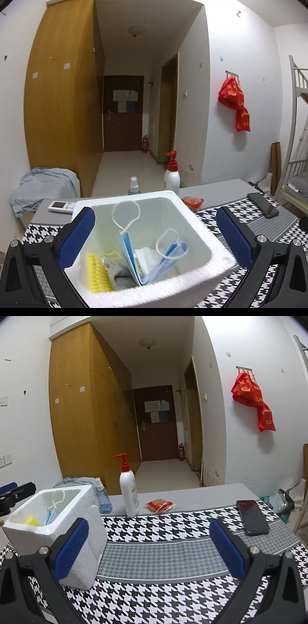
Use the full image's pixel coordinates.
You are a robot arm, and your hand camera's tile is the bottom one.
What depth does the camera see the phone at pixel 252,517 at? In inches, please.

Roughly 13.0 inches.

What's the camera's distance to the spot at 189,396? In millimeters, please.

Somewhere near 2467 millimeters.

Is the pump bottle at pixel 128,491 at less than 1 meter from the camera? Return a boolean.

True

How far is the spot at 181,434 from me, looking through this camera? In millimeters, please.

3793 millimeters.

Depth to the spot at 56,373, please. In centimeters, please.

Depth: 113.9 centimeters.

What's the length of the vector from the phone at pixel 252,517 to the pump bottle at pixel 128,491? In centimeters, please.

It comes to 37.7 centimeters.

